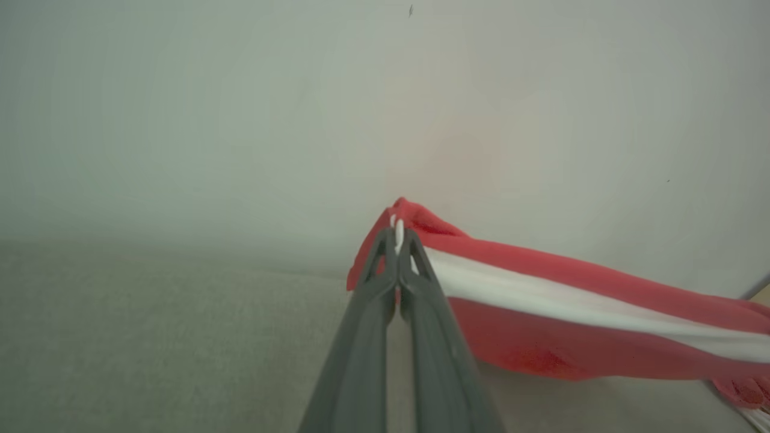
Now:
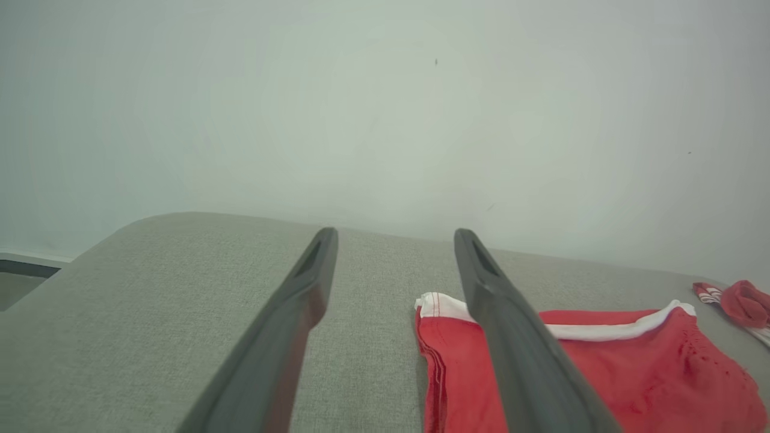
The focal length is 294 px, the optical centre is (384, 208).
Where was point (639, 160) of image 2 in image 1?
[625, 203]
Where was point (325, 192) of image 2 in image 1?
[224, 192]
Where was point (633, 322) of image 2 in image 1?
out of view
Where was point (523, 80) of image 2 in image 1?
[538, 80]
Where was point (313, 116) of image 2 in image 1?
[212, 64]
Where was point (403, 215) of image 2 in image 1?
[342, 237]
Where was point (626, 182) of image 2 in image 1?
[605, 226]
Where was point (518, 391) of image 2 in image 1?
on the gripper
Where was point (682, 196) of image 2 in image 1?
[648, 245]
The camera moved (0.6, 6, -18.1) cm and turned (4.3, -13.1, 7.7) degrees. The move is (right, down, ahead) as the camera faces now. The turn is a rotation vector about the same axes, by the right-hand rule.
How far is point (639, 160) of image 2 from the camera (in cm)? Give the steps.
Same point in image 1: (625, 203)
Lens distortion: too large to triangulate
Estimated depth ≈ 57.6 cm
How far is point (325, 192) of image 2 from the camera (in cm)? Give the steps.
Same point in image 1: (224, 192)
Lens distortion: small
With the camera's turn undone = (224, 192) rotated by (-4.3, 13.1, -7.7) degrees = (303, 230)
Disparity in y = 230 - 192 = 38 px
Pixels from centre = 230 - 208 = 22 px
Depth = (focal length × move down - pixels from centre × move ahead) / disparity = (294 × 6 - 22 × (-18.1)) / 38 = (1764 - (-398.2)) / 38 = 2162.2 / 38 = 56.9 cm
